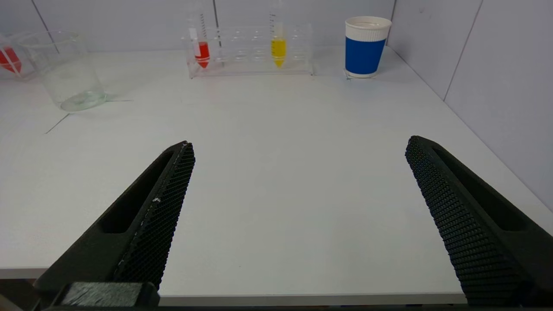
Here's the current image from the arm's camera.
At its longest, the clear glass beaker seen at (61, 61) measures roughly 13.4 centimeters.
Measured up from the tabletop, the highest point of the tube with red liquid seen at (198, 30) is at 10.8 centimeters.
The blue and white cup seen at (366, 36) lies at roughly 46.3 centimeters from the camera.
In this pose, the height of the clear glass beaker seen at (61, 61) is 10.6 centimeters.
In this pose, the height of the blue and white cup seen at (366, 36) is 9.3 centimeters.
